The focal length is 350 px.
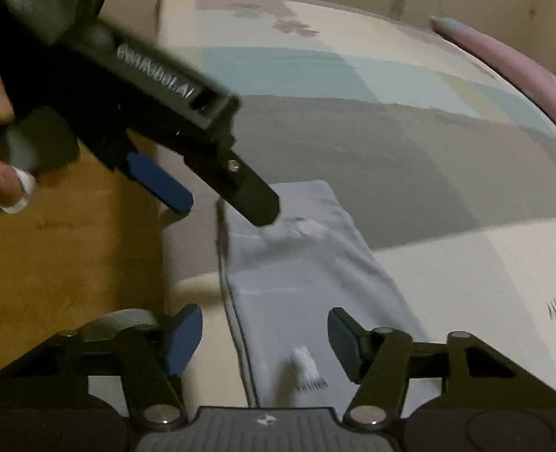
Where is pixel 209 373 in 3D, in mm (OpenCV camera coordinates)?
(-40, 87, 191)

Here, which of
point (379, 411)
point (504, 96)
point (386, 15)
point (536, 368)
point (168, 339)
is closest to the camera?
point (379, 411)

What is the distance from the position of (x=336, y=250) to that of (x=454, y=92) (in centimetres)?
54.8

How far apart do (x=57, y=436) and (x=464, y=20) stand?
2.42 metres

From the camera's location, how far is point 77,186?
0.94m

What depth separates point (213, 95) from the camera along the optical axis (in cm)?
11.7

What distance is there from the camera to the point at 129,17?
1.21 meters

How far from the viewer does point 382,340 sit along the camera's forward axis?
9.7cm

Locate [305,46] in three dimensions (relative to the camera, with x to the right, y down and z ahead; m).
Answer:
(0.053, -0.338, 0.596)

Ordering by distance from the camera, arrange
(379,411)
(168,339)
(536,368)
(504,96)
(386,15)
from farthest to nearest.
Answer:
(386,15) > (504,96) > (536,368) > (168,339) > (379,411)

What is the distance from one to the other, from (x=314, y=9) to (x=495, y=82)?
557 mm

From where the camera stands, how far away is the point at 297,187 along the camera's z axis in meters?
0.31

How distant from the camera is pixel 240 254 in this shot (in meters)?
0.25

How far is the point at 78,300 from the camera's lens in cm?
72.2

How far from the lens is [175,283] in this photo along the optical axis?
228mm

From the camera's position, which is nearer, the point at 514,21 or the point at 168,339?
the point at 168,339

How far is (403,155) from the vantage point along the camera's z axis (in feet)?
1.28

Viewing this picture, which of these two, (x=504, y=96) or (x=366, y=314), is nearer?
(x=366, y=314)

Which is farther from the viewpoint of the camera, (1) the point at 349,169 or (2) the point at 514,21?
(2) the point at 514,21

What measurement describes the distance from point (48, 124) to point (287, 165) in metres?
0.23

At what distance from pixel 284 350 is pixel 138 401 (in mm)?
157

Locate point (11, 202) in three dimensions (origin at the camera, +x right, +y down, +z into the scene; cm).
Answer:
(-12.9, -1.2, 13.3)

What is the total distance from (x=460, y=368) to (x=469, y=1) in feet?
7.70
